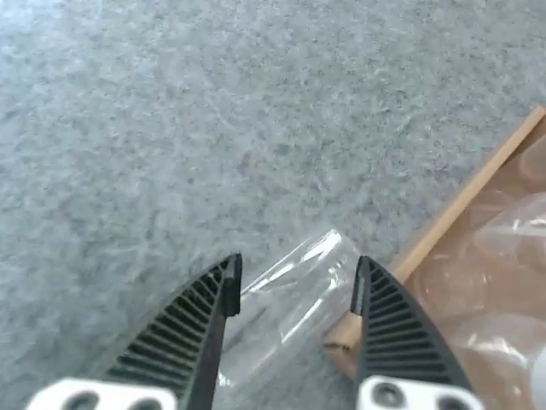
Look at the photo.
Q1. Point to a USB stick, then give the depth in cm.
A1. No USB stick in view

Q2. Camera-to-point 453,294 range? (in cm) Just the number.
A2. 20.7

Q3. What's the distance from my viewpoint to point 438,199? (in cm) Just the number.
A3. 24.1

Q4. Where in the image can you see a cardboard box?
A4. 452,213

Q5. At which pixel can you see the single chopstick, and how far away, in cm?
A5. Not in the image

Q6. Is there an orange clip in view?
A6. No

